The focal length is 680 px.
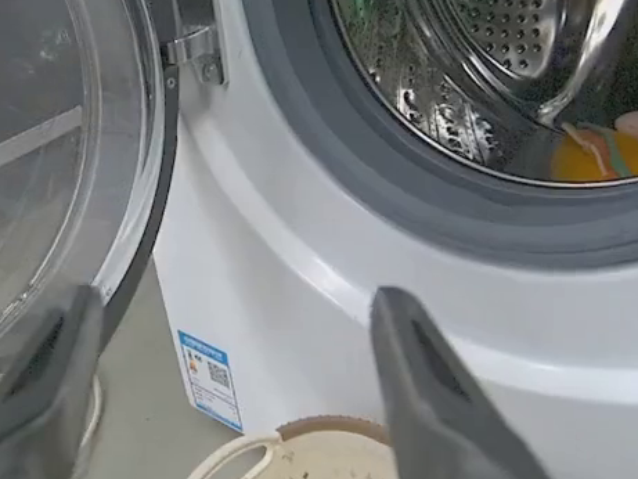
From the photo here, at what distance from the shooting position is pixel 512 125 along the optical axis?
777 millimetres

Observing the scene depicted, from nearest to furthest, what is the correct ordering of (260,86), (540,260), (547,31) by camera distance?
(540,260) → (260,86) → (547,31)

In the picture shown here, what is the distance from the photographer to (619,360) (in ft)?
1.390

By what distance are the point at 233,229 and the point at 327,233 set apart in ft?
0.279

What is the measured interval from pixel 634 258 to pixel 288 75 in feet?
0.788

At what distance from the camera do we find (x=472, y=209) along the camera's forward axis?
45.4 cm

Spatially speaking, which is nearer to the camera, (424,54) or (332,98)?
(332,98)

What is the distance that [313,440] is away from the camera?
0.553m

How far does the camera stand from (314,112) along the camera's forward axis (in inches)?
18.67

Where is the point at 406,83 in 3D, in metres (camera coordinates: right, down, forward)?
(0.090, -0.167, 0.758)

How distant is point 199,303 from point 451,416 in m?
0.569

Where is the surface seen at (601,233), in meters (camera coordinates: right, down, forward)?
(0.153, -0.003, 0.399)

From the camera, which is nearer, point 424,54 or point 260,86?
point 260,86

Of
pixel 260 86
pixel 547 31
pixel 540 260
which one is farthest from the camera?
pixel 547 31

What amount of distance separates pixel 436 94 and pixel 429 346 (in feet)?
2.352

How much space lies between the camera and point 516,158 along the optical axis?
715 mm

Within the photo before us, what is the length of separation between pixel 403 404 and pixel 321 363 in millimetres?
486

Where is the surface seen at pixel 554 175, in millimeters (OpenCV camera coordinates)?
(199, -55, 620)

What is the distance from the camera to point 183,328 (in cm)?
67.6

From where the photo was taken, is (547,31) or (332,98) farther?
(547,31)

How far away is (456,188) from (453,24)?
0.383 meters

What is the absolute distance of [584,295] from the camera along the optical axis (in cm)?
42.2

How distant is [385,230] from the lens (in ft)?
1.605
